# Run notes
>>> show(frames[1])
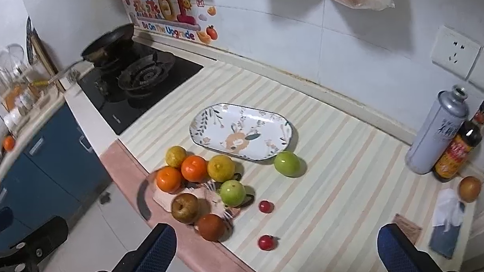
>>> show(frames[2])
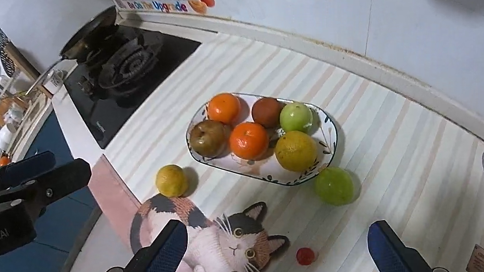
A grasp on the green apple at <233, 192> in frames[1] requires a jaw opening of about 0.056 m.
